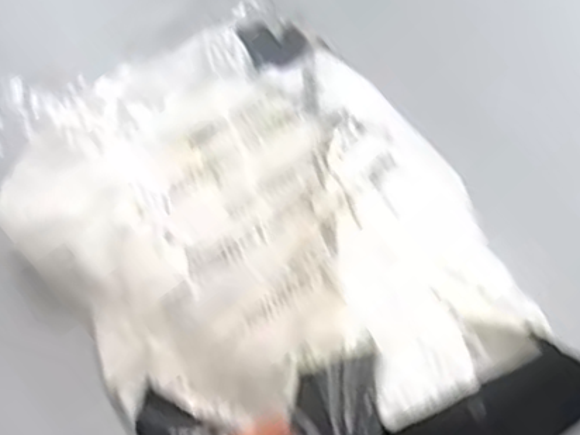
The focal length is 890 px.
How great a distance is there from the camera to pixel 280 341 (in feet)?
1.573

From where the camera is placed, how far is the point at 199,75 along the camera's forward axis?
0.561m

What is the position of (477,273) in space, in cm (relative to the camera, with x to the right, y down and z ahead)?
(10.7, 3.2, 49.8)

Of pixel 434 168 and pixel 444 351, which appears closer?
pixel 444 351

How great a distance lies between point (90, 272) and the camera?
0.526 metres

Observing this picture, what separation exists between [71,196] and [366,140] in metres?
0.175

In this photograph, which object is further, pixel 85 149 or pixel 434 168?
pixel 434 168

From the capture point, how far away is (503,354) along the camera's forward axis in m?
0.486

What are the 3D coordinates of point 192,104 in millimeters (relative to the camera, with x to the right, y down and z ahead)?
(-59, -69, 554)

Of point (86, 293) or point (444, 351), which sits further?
point (86, 293)

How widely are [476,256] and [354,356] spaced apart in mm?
89

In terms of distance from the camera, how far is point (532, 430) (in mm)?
475

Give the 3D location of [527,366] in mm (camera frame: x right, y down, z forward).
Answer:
(131, 83, 483)

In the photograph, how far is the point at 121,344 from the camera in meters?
0.513

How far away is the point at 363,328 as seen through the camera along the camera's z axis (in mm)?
504

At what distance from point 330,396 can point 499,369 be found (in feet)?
0.310

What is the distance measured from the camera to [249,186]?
464 millimetres

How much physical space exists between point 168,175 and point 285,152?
6.6 centimetres

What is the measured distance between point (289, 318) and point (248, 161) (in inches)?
3.40

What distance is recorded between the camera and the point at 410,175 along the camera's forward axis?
1.745ft

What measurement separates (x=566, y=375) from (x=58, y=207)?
30.0cm
